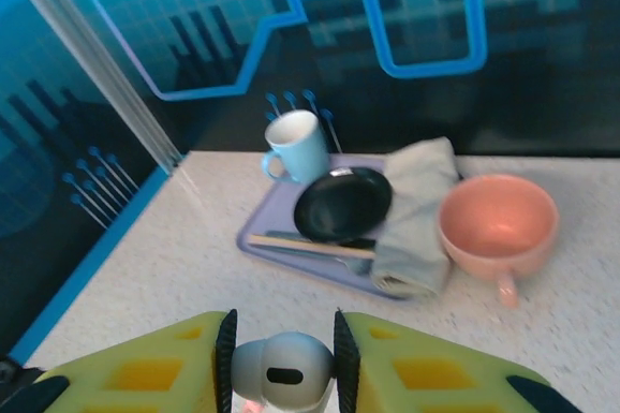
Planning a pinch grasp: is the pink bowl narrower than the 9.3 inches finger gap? Yes.
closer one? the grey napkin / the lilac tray The grey napkin.
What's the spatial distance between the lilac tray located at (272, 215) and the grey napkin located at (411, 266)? 11 inches.
